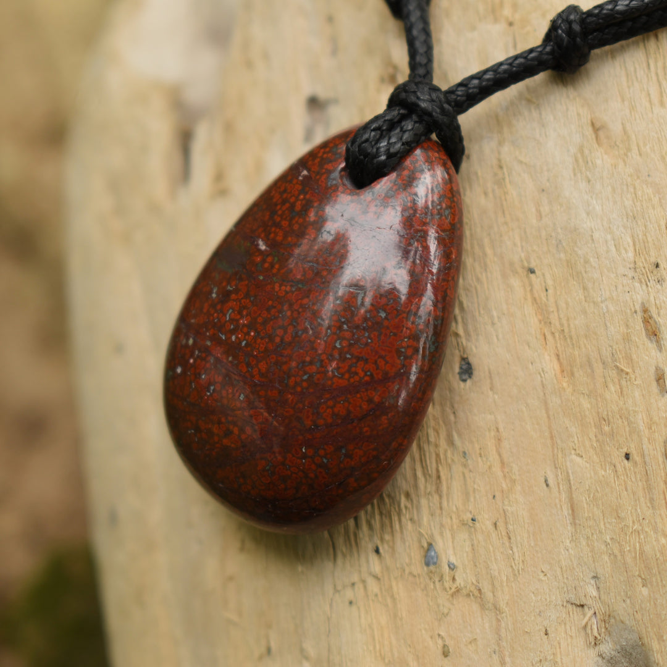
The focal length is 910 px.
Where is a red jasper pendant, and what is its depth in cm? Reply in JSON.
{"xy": [318, 338], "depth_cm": 7.0}
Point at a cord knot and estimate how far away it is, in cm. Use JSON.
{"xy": [403, 131], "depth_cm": 7.2}
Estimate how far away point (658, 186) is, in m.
0.072
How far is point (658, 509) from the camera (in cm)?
6.9
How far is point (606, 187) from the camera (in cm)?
7.3
